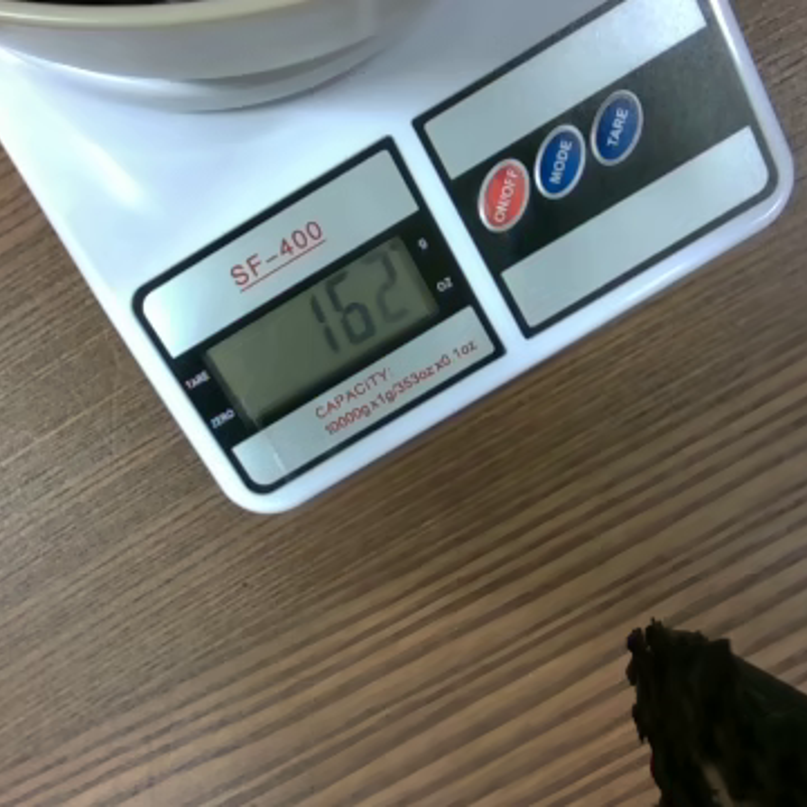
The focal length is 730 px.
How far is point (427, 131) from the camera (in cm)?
15.7
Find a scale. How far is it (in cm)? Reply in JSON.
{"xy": [355, 243], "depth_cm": 16.1}
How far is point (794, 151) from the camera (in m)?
0.180
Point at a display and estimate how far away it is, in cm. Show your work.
Location: (310, 339)
Edge pixels: (230, 391), (421, 273)
Apparent span = √((421 - 230)² + (391 - 273)²) = 225 px
Physical span ≈ 5.1 cm
Distance from the camera = focal length × physical span / apparent span = 730 × 5.1 / 225 = 16.5 cm
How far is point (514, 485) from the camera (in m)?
0.188
